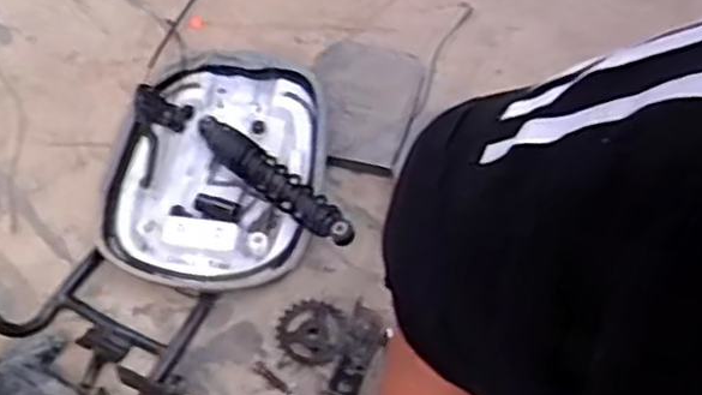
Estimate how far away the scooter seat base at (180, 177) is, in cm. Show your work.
Opposite edges: (211, 51), (211, 291)
Real size ≈ 32.1 cm
Size in the image = 291 − 51 = 240 px
Focal length ≈ 810 px
Depth = focal length × real size / size in the image = 810 × 32.1 / 240 = 108.3 cm
